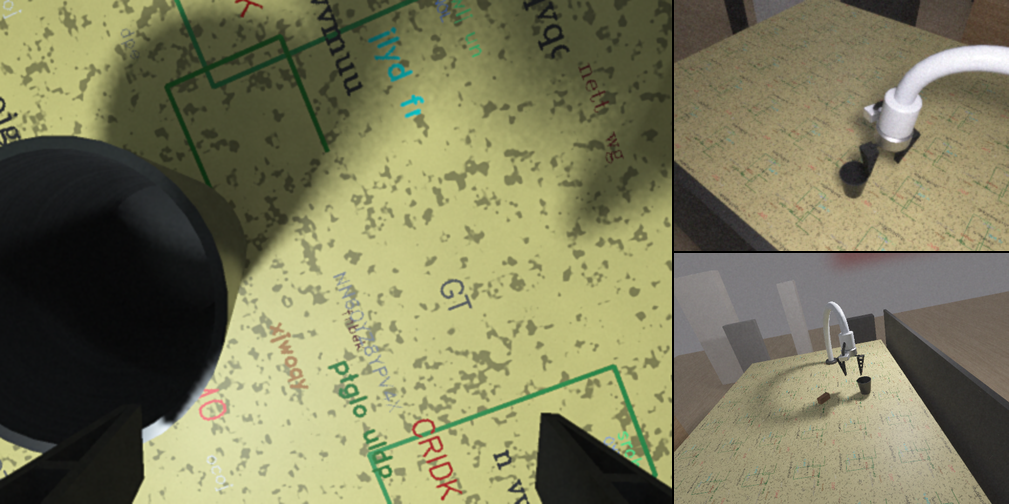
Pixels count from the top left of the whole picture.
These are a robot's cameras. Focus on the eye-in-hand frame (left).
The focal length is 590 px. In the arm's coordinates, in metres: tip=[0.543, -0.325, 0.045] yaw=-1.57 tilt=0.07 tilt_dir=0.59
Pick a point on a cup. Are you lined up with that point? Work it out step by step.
Cup: pixel (88, 287)
Going straight down, the gripper lands at: (351, 328)
Gap right in the image ≈ -0.087 m
Gap up in the image ≈ 0.016 m
Image right, in the arm's axes = (cos(yaw), sin(yaw)) = (cos(-1.57), sin(-1.57)) = (0.001, -1.000)
Image up, in the arm's axes = (-sin(yaw), cos(yaw)) = (1.000, 0.001)
Move = gap right × image right + gap up × image up = -0.087 × (0.001, -1.000) + 0.016 × (1.000, 0.001) = (0.016, 0.087) m
Goal = tip + move = (0.543, -0.325) + (0.016, 0.087) = (0.559, -0.238) m
Length of the move = √(0.016² + 0.087²) = 0.088 m
Lined up (within 0.02 m)? 0.088 ≥ 0.02, so no
